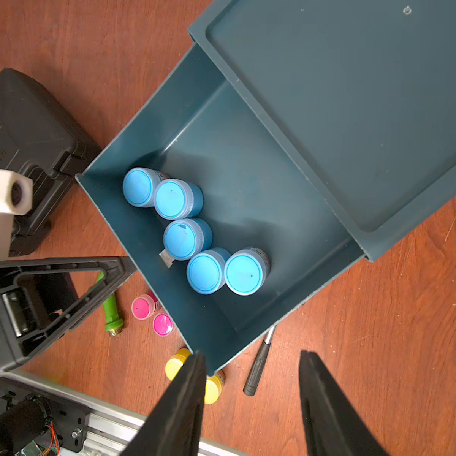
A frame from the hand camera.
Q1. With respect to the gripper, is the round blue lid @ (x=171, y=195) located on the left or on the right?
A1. left

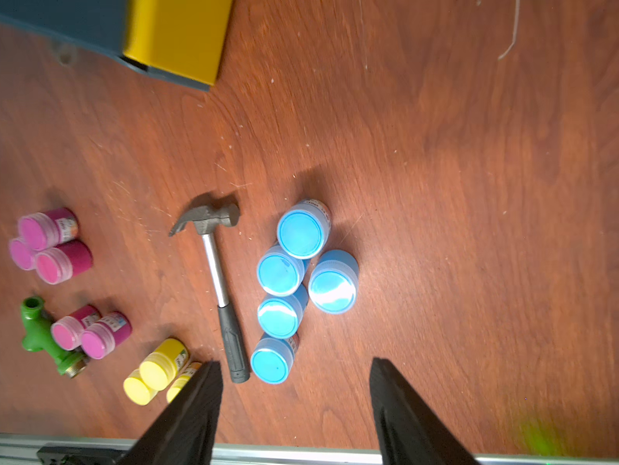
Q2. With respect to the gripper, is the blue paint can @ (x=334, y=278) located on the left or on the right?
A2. right

